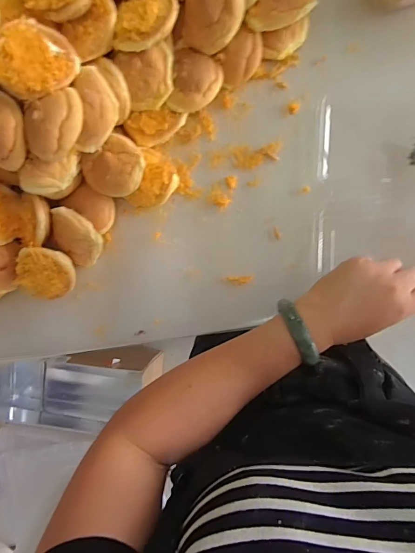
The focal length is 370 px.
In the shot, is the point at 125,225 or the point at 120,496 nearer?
the point at 120,496

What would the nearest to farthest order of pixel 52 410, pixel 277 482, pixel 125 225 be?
pixel 277 482
pixel 125 225
pixel 52 410

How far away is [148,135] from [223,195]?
0.116m

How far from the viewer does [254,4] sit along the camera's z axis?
392 mm

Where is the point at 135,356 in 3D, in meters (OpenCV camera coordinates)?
(-0.256, 0.284, 1.315)

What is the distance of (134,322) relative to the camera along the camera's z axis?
19.60 inches

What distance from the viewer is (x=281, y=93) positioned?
0.448 m

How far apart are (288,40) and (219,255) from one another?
26.0 cm

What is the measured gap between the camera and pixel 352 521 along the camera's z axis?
199 millimetres

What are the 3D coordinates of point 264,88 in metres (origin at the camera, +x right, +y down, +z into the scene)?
(0.069, -0.228, 0.449)

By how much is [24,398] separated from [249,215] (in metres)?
1.577

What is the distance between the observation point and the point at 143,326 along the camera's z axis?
499mm

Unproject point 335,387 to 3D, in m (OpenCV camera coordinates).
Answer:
(0.127, 0.110, 0.368)

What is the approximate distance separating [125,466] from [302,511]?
5.71 inches

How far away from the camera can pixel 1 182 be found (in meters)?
0.477

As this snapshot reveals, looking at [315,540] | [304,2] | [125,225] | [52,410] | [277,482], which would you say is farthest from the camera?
[52,410]

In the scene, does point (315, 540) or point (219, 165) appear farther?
point (219, 165)

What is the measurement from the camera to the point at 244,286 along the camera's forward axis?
1.542 ft

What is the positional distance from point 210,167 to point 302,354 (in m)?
0.258

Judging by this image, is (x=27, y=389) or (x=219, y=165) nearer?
(x=219, y=165)

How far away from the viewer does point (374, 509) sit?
202mm

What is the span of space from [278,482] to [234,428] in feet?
0.435

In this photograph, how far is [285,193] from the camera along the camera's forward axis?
0.454m
